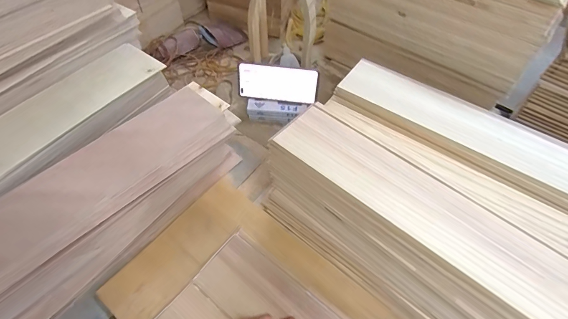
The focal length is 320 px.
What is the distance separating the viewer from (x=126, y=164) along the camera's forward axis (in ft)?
1.41

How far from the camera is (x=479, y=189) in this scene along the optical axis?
1.446 feet

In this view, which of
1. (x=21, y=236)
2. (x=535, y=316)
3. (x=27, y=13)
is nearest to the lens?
(x=535, y=316)

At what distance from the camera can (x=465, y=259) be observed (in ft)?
1.08

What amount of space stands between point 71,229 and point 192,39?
1.771 feet

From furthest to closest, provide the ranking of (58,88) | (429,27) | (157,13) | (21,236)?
(157,13) > (429,27) > (58,88) > (21,236)

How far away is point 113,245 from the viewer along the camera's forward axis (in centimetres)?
46.8

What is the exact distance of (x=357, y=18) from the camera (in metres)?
0.65

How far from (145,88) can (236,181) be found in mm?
224

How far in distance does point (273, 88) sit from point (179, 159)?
0.28 m

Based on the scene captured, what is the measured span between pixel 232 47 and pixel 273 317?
2.067ft

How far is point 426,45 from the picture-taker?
606mm

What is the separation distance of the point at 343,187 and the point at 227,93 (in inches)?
17.36

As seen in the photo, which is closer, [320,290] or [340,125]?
[340,125]

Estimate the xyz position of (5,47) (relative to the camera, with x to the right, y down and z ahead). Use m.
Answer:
(-0.362, -0.146, 0.410)

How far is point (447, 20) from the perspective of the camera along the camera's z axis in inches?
21.78

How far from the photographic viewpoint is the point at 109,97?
1.579ft

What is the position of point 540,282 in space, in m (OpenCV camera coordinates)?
(0.244, 0.117, 0.301)

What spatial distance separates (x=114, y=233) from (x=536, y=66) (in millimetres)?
850

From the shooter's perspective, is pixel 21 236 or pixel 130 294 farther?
pixel 130 294

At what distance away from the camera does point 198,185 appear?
563mm

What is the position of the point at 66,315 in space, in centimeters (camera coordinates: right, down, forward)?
(-30.7, 22.0, 44.4)

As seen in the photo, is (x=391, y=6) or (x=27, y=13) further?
(x=391, y=6)
